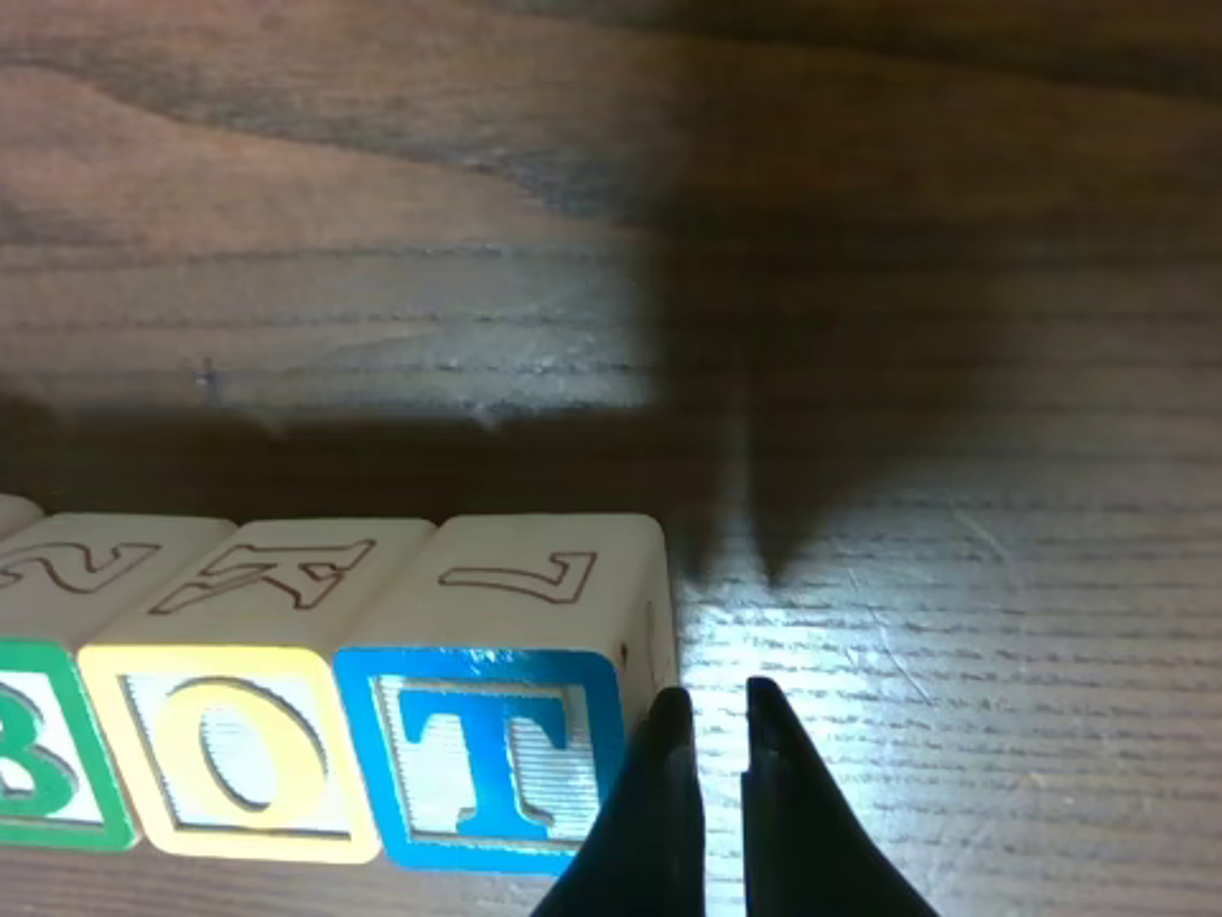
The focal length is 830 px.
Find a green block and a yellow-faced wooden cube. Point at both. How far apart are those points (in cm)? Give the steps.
Green block: at (1, 762), depth ≈ 9.6 cm
Yellow-faced wooden cube: at (210, 666), depth ≈ 8.6 cm
Offset across the image ≈ 3.3 cm
Depth offset = 9.6 - 8.6 = 1.0 cm
Straight-line distance = √(offset across the image² + depth offset²) = √(3.3² + 1.0²) = 3.4 cm
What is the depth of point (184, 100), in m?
0.095
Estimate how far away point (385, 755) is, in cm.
8.7
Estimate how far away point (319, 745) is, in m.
0.089
